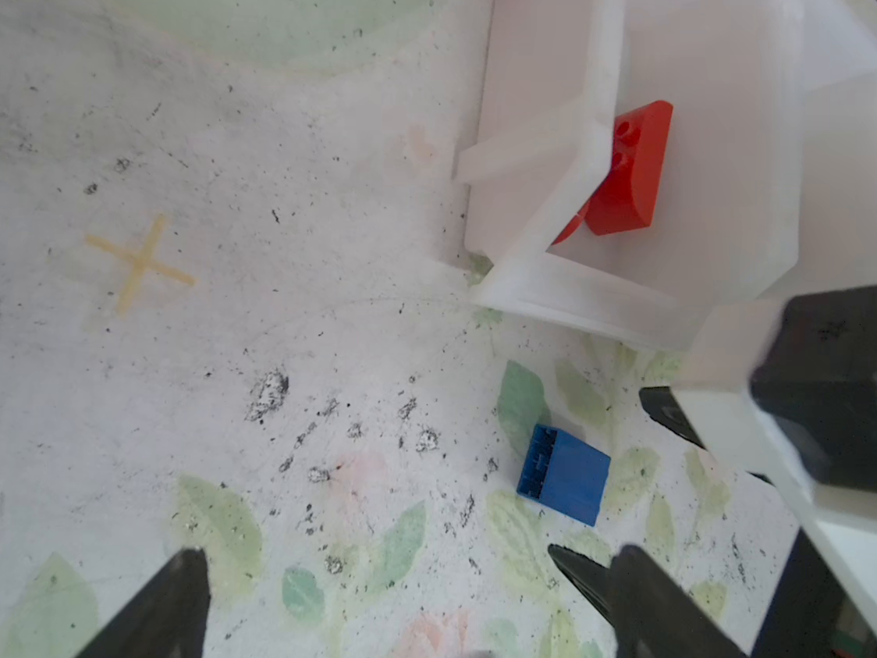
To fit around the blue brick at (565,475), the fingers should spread 1.6 inches.
